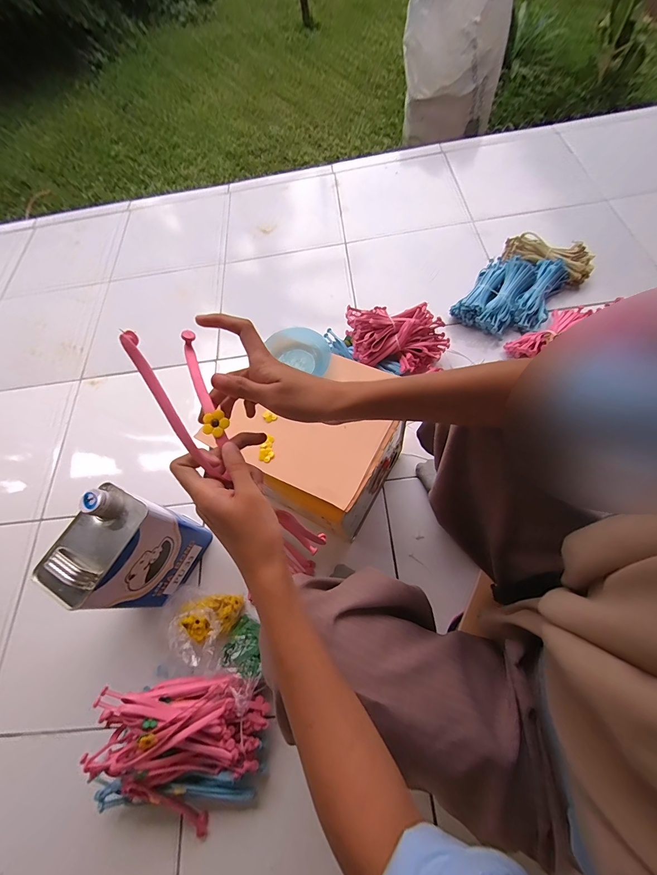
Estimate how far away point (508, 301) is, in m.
0.85
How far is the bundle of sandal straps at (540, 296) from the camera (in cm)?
87.2
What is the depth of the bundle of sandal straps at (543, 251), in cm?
93.7
